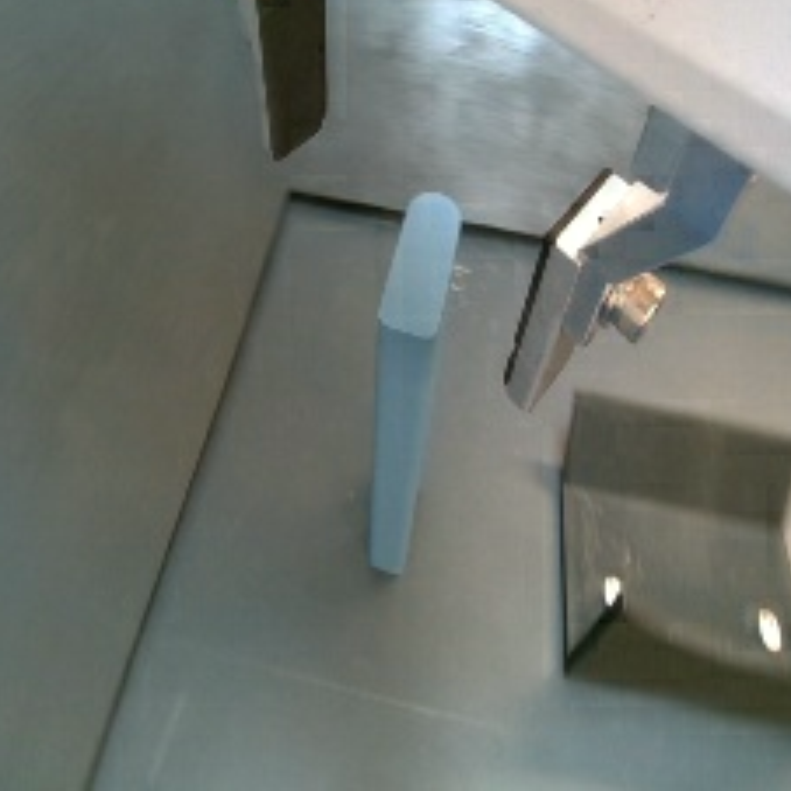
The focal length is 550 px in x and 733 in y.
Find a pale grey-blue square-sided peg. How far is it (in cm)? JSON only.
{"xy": [411, 320], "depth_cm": 17.6}
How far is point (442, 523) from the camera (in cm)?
30.4
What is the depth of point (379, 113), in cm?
40.5
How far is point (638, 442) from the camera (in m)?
0.30
